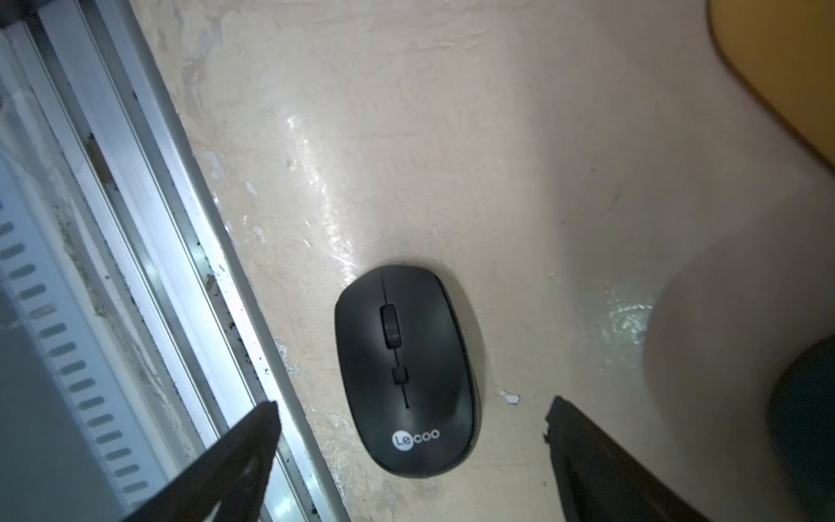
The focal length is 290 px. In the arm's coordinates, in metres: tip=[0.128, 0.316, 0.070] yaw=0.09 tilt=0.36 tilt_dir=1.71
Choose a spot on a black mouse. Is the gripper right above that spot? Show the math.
Black mouse: at (404, 365)
Spot straight below the gripper: (415, 377)
Error right in the image: about -0.005 m
Error up in the image: about 0.004 m
Image right, in the arm's axes = (cos(yaw), sin(yaw)) = (cos(0.09), sin(0.09)) = (0.996, 0.090)
Image up, in the arm's axes = (-sin(yaw), cos(yaw)) = (-0.090, 0.996)
Move = error right * image right + error up * image up = -0.005 * (0.996, 0.090) + 0.004 * (-0.090, 0.996) = (-0.005, 0.004) m
Goal = tip + move = (0.128, 0.316) + (-0.005, 0.004) = (0.123, 0.320) m
Length of the move = sqrt((-0.005)^2 + 0.004^2) = 0.006 m
Lined up (within 0.02 m)? 0.006 < 0.02, so yes
